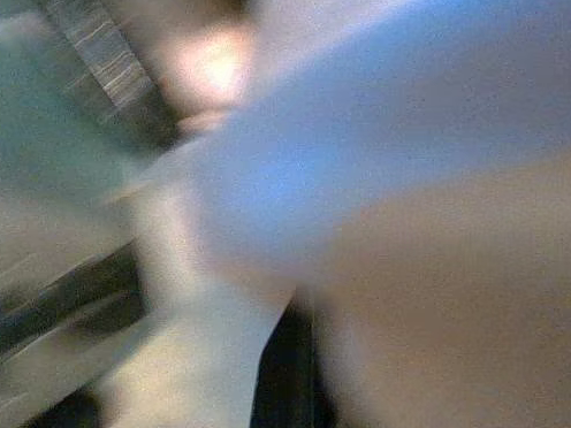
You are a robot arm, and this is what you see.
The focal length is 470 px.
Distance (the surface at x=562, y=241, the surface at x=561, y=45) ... 53 mm.
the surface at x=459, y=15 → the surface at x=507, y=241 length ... 57 mm.
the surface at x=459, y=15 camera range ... 62 mm.
